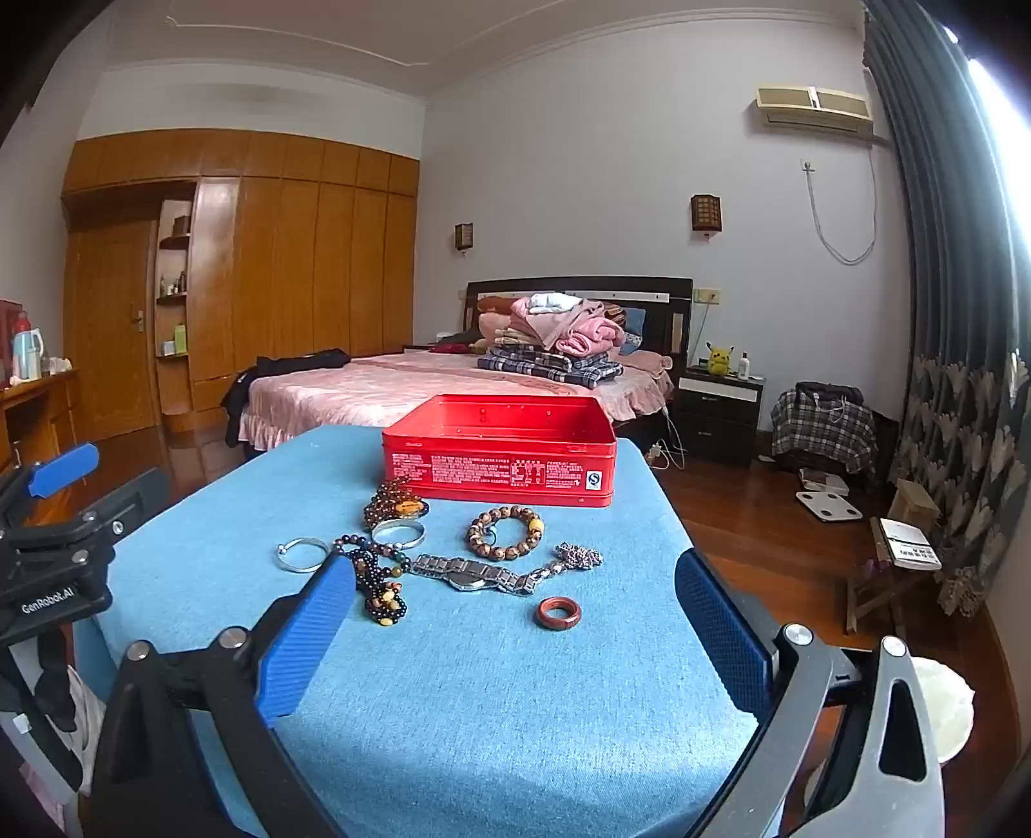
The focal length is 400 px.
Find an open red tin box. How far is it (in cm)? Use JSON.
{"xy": [500, 465], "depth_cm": 39.1}
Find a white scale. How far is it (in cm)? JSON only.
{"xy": [828, 503], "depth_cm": 140.5}
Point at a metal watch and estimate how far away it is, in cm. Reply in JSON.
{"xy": [474, 572], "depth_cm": 27.4}
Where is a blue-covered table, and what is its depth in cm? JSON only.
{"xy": [516, 722], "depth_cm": 16.1}
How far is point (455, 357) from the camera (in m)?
2.348
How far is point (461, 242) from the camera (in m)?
3.257
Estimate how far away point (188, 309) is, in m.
2.151
